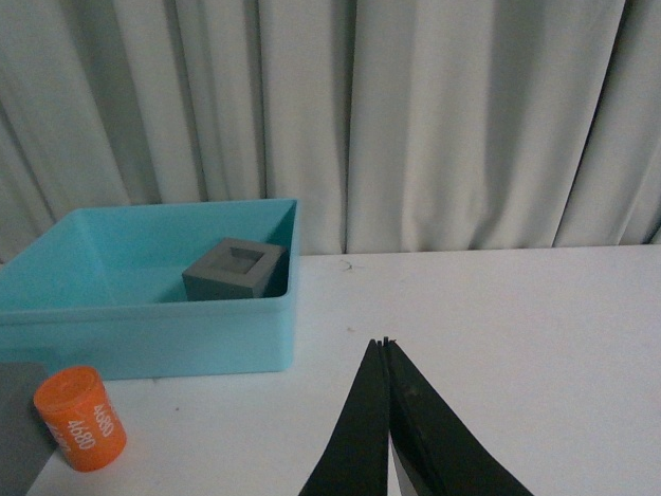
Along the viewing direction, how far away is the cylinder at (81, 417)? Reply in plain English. The depth is 0.319 m.
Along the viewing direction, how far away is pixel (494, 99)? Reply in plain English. The depth is 0.521 m.
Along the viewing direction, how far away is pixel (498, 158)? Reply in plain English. The depth is 0.562 m.
